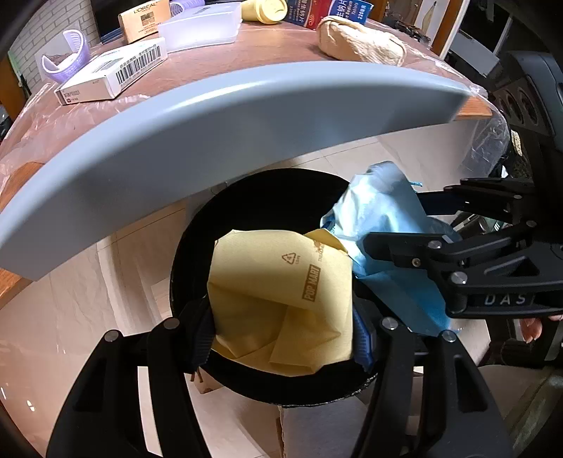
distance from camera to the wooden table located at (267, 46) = 0.10 m
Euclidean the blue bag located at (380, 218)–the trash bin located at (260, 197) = 0.13 m
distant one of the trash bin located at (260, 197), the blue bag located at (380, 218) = the trash bin
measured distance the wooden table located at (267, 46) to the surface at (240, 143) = 0.10 m
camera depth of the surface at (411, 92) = 0.07 m
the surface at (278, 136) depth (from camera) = 0.07 m
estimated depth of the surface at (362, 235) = 0.13 m
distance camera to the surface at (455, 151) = 1.30 m
